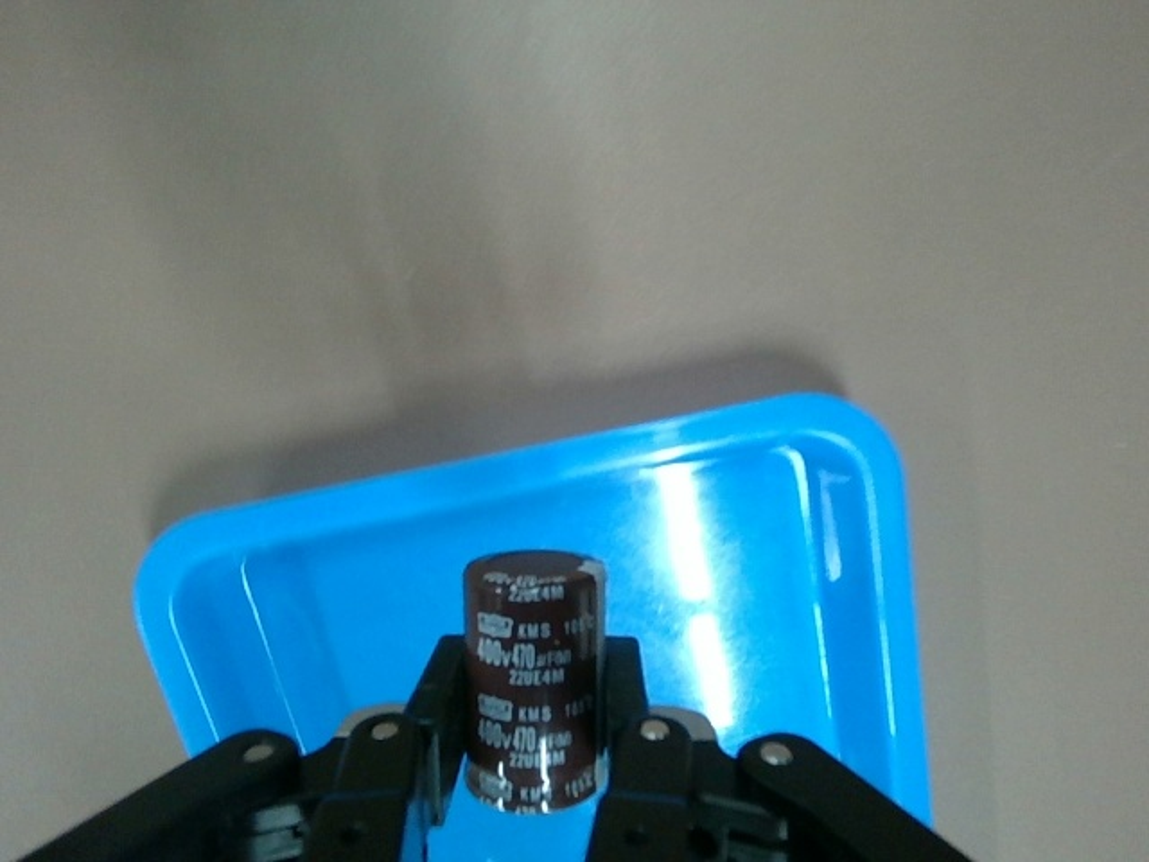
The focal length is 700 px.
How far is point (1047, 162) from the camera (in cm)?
23.8
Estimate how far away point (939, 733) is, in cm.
29.3
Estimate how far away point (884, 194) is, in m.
0.239
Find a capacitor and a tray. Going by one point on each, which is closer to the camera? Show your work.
Capacitor: at (535, 636), depth: about 12.7 cm
Tray: at (744, 525), depth: about 26.3 cm
Depths: 12.7 < 26.3
Closer to the camera: capacitor
